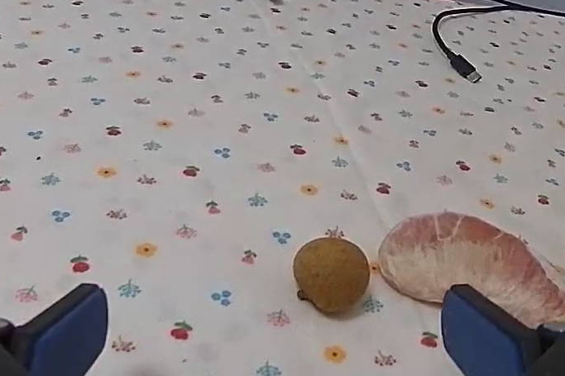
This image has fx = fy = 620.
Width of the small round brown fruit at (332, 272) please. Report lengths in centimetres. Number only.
2.8
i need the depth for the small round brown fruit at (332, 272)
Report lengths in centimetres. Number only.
21.1
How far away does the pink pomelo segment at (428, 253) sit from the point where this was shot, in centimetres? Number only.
23.2
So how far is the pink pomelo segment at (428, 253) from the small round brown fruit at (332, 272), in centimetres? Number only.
4.5
